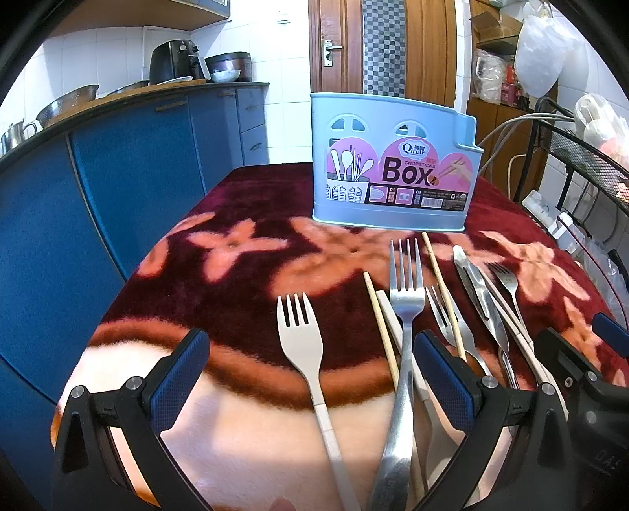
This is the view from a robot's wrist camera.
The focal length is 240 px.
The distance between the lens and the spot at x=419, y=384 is 4.6 inches.
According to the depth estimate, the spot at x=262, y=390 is 4.7 inches from the camera.
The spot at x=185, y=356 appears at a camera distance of 3.3 inches.
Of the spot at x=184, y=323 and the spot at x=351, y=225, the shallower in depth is the spot at x=184, y=323.
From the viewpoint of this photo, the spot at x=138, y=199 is 19.8 inches away.
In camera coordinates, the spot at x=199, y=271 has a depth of 7.6 inches.
